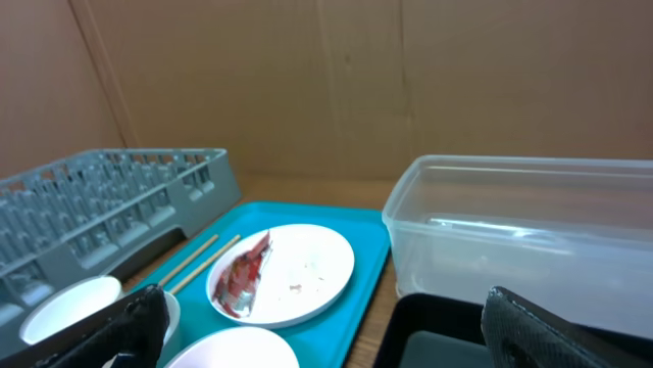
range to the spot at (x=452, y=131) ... 0.57 m.
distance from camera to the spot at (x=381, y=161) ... 0.65 m.
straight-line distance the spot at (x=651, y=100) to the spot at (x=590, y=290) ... 0.36 m.
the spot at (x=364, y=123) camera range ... 0.64 m.
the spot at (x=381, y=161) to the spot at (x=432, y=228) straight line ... 0.36 m.
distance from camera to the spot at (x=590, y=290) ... 0.26 m.
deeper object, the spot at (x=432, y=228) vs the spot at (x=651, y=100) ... The spot at (x=651, y=100).
